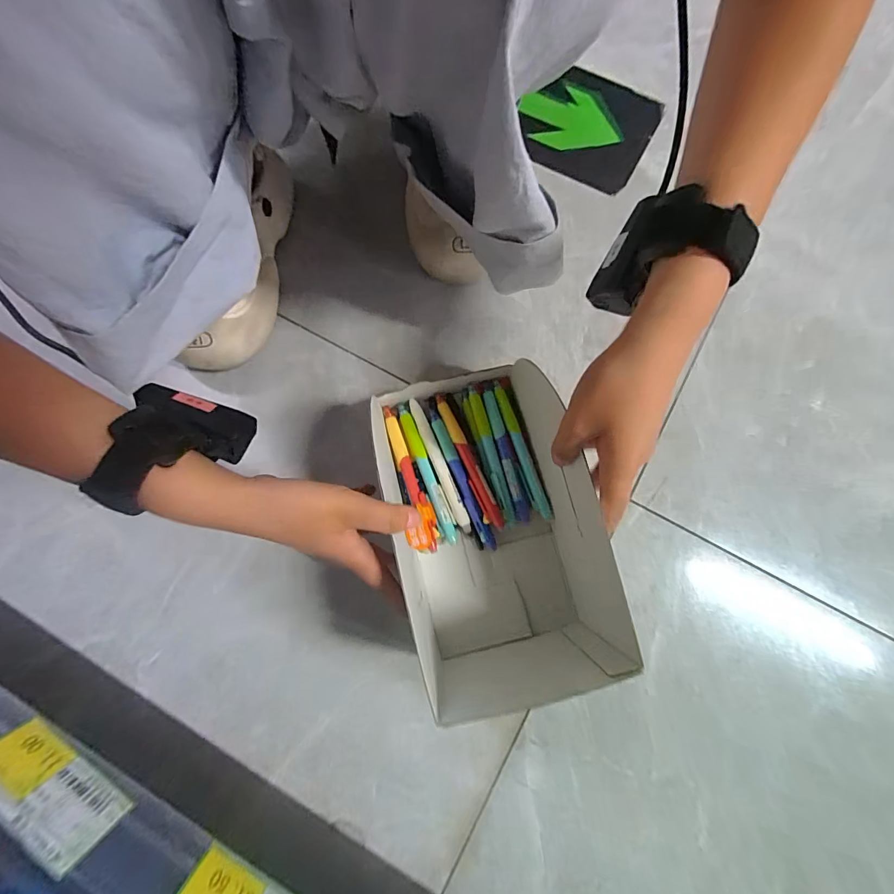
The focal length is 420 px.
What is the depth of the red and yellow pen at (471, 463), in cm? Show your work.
Opposite edges: (440, 395), (498, 528)
Real span across the view ≈ 13.5 cm
Span in the image = √((498 - 440)² + (528 - 395)²) = 145 px
Distance from the camera = focal length × real span / span in the image = 420 × 13.5 / 145 = 39.1 cm
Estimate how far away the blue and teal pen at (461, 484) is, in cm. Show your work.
Opposite edges: (428, 402), (493, 550)
Real span across the view ≈ 15.1 cm
Span in the image = √((493 - 428)² + (550 - 402)²) = 162 px
Distance from the camera = focal length × real span / span in the image = 420 × 15.1 / 162 = 39.1 cm
